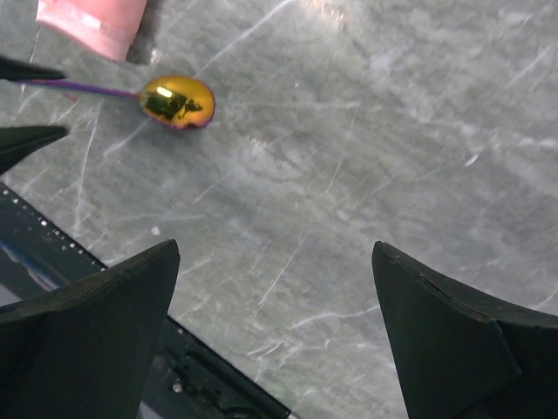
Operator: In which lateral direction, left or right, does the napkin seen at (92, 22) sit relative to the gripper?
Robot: Left.
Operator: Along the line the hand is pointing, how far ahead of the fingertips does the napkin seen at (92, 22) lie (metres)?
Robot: 0.171m.
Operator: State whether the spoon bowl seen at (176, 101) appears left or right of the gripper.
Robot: Left.
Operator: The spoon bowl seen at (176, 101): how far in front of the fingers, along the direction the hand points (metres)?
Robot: 0.142m.
